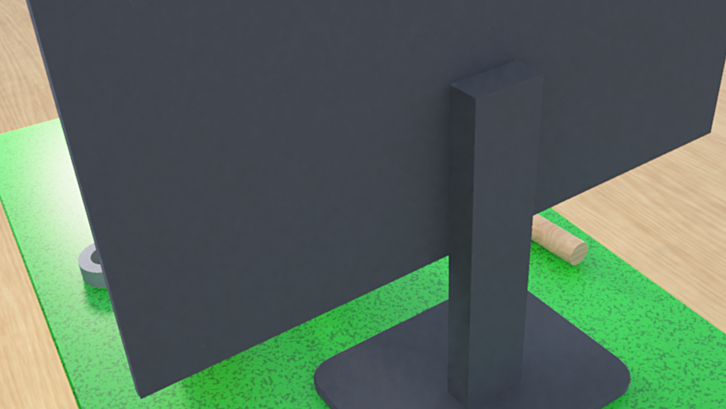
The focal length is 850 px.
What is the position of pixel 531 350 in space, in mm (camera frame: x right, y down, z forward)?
(141, 122, 712)

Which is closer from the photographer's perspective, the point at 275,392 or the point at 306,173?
the point at 306,173

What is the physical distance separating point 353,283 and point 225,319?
0.304 feet

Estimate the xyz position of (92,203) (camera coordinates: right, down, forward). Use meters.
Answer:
(-0.136, 0.000, 0.429)

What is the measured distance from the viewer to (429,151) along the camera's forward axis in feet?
1.796

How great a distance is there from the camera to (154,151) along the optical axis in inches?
17.14

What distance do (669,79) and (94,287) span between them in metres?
0.555

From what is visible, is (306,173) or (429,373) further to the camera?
(429,373)

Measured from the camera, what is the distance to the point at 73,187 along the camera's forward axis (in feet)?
3.228

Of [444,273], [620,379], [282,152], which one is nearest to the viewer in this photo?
[282,152]

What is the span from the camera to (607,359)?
27.53 inches

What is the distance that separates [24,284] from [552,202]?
1.627 meters

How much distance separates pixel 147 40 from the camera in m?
0.406

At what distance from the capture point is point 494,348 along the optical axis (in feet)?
2.110

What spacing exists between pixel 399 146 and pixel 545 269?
0.338 meters

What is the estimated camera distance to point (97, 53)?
1.297ft

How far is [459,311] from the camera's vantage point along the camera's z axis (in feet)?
2.027
